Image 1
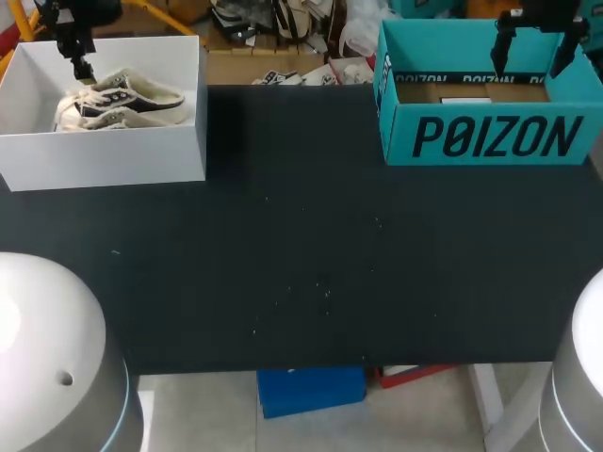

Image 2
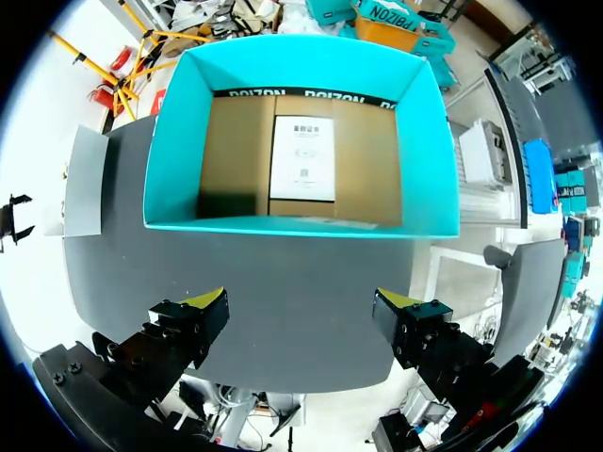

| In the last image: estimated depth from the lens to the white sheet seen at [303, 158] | 13.6 inches |
